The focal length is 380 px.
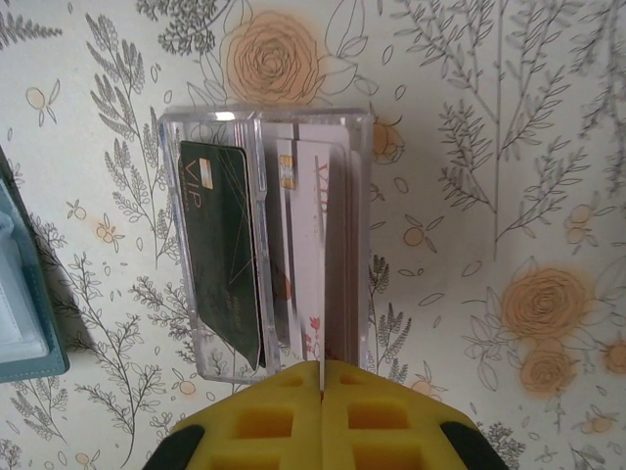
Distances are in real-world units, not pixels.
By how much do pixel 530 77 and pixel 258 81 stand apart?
113mm

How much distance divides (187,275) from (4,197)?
0.090m

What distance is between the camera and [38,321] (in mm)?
185

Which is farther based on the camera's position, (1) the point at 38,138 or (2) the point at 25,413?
(2) the point at 25,413

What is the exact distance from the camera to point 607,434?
0.217 meters

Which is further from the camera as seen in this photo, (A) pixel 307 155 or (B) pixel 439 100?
(B) pixel 439 100

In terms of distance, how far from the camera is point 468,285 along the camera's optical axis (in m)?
0.188

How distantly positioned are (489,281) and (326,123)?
0.126m

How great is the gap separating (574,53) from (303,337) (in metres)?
0.157

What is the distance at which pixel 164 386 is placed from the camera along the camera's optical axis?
21.2cm

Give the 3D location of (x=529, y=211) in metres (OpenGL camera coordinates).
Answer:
(0.099, 0.010, -0.175)

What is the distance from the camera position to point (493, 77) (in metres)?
0.157

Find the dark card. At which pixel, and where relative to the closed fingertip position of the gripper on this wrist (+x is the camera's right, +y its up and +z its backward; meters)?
(220,245), offset (-0.038, 0.032, -0.054)

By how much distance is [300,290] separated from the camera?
5.44 inches

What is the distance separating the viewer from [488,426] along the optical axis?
217 millimetres

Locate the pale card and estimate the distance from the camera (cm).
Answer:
(311, 245), 12.7 cm

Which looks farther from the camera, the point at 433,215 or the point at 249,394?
the point at 433,215

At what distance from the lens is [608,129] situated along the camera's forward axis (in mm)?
163

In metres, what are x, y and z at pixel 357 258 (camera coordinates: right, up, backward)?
(0.013, -0.008, -0.119)
